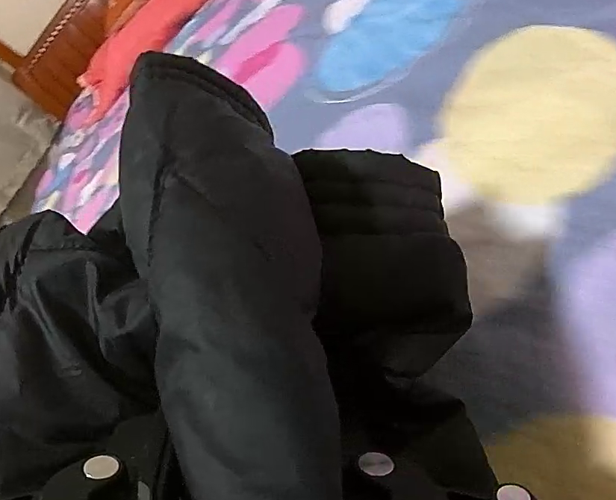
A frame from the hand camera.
The depth of pixel [172, 63] is 0.104 meters.
The depth of the bed cover at pixel [606, 79] is 0.150 meters.
The depth of pixel [511, 157] is 0.172 meters.
